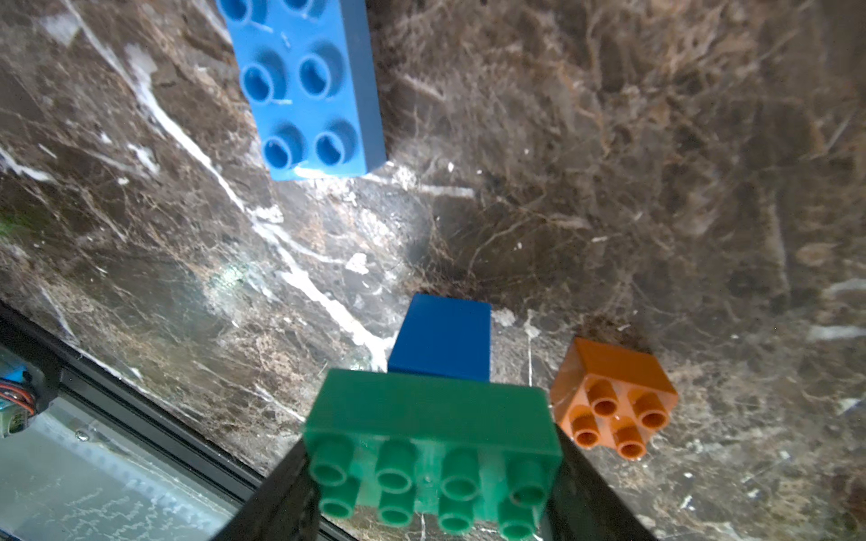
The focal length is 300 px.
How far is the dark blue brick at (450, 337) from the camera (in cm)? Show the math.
True size ≈ 3.2 cm
Edges: (399, 332), (490, 341)
Size in pixels = √((490 - 399)² + (341 - 332)²) = 91 px
Depth = focal length · true size / size in pixels = 300 · 3.2 / 91 = 10.5 cm
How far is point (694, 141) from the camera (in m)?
0.09
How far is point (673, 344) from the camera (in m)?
0.12
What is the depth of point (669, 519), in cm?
16.2
